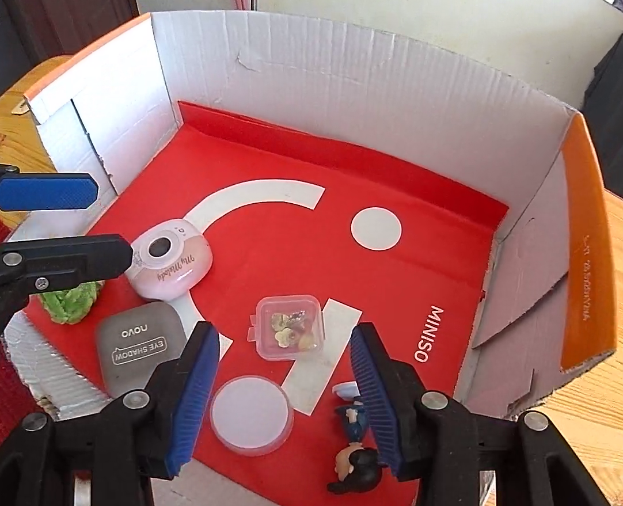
In the depth comparison of the surface at <166, 383> and the surface at <311, 23>, the closer one is the surface at <166, 383>.
The camera sees the surface at <204, 181> at a depth of 25.2 cm.
Going straight from the surface at <361, 181> to the surface at <311, 23> covers 11.7 cm.
The direct distance between the surface at <204, 181> and the surface at <166, 383> works out to 19.6 cm.
In this photo, of the surface at <357, 179> and the surface at <426, 421>, the one closer to the camera is the surface at <426, 421>.
The depth of the surface at <361, 181> is 25.5 cm.
The surface at <312, 206> is at a depth of 24.1 cm.
